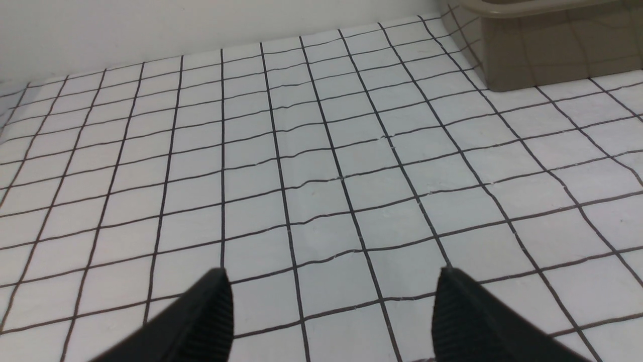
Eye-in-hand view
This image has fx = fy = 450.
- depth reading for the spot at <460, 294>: 98 mm
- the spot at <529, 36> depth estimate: 366 mm
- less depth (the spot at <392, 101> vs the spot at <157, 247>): The spot at <157, 247>
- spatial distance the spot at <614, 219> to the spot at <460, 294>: 253 mm
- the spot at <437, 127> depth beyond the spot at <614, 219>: 96 mm
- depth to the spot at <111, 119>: 469 mm
